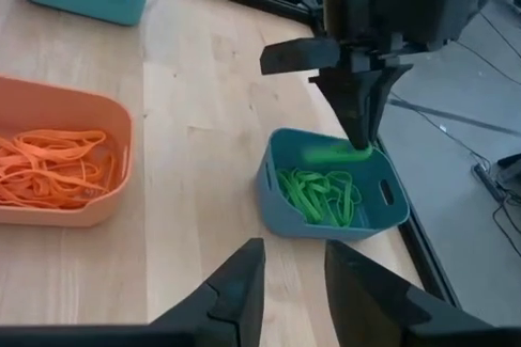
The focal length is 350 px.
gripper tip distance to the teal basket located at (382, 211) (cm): 30.1
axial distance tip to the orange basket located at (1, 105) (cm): 18.0
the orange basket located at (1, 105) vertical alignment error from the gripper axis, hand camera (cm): up 2.6
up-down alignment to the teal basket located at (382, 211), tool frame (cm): down 9.8
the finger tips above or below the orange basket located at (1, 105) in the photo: below
